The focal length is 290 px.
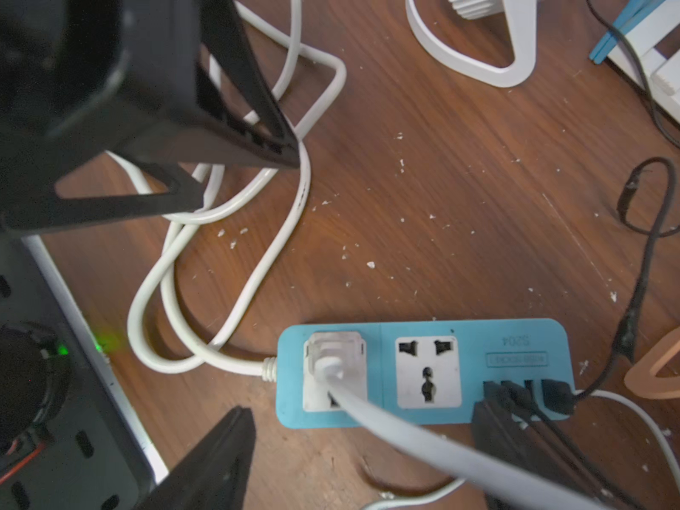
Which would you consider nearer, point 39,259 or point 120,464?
point 120,464

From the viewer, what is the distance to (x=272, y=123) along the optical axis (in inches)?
5.01

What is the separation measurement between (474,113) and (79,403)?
322 millimetres

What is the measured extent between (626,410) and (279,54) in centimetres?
33.3

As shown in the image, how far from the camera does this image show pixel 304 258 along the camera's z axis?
0.646ft

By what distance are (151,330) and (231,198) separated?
0.099 meters

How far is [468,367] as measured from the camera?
0.483 ft

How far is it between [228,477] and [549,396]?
14.7cm

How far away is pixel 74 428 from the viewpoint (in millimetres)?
176

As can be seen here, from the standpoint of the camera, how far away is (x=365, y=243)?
197mm

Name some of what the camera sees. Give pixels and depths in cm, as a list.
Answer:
- wooden table (462, 177): 20.5 cm

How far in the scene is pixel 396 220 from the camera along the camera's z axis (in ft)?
0.655

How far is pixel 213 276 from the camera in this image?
19.9cm

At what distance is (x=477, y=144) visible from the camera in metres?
0.210

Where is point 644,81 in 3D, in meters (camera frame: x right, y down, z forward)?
(0.222, -0.118, 0.203)

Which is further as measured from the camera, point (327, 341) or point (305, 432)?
point (305, 432)

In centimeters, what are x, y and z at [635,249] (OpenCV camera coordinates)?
(20.2, -0.3, 19.0)

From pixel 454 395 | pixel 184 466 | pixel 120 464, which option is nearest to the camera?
pixel 184 466
